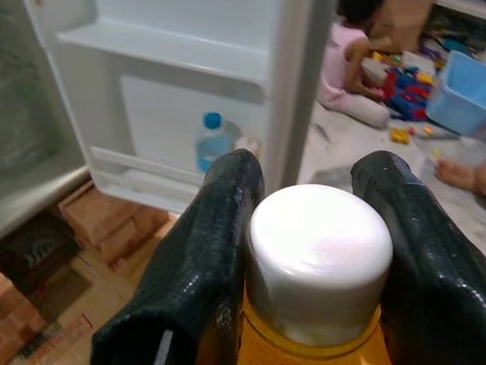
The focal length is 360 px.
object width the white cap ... 2.6 cm
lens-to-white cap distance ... 6.7 cm
